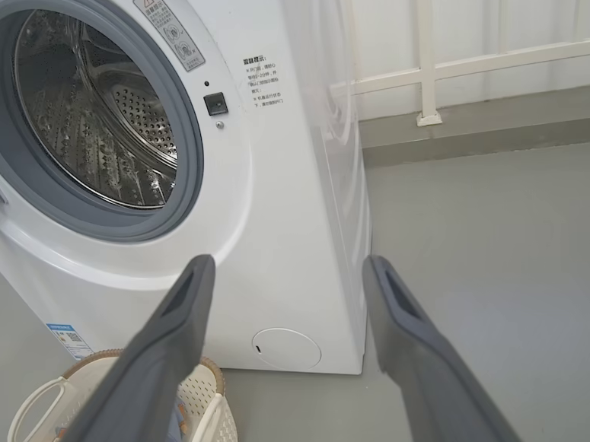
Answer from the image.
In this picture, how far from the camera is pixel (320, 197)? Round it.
approximately 39cm
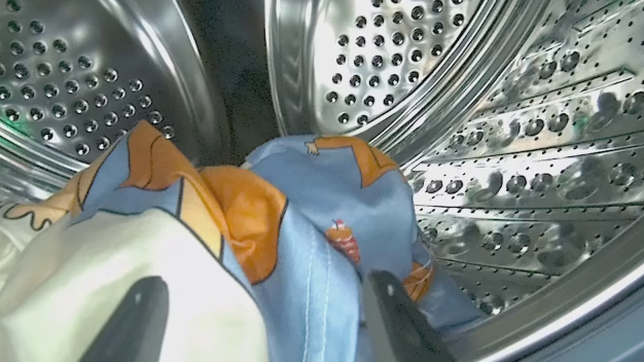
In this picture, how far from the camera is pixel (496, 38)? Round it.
approximately 38cm
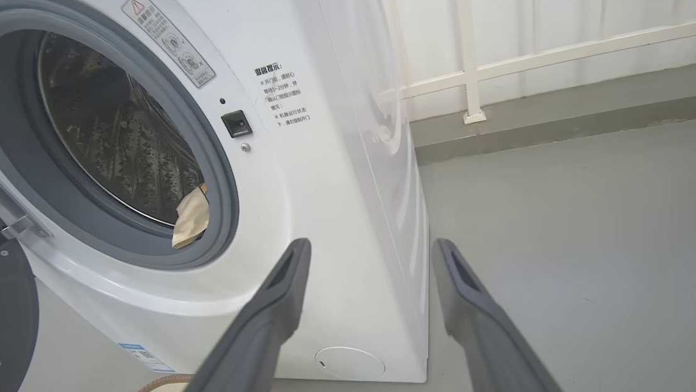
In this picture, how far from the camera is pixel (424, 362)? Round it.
approximately 43cm
